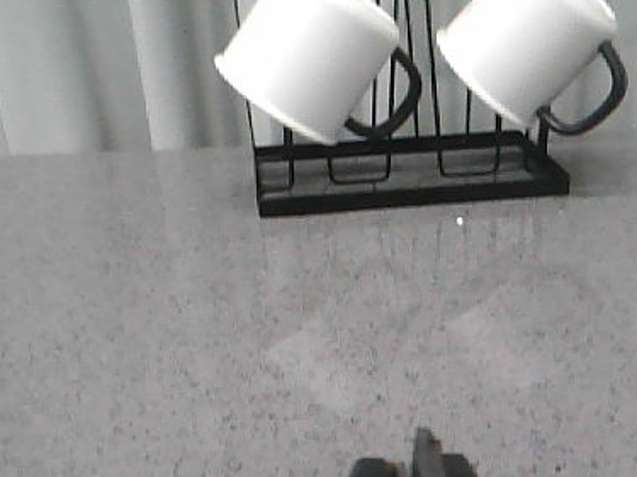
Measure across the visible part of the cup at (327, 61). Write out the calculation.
Real span ≈ 12.1 cm
Opposite edges: (252, 9), (409, 117)
Span in the image = √((409 - 252)² + (117 - 9)²) = 191 px
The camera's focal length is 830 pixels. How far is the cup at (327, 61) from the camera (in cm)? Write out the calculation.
Depth = focal length · real span / span in the image = 830 · 12.1 / 191 = 52.6 cm
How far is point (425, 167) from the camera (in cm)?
66.2
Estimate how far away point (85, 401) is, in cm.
38.4
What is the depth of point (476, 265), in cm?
50.3
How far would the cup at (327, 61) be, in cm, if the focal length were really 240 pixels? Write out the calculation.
Depth = focal length · real span / span in the image = 240 · 12.1 / 191 = 15.2 cm
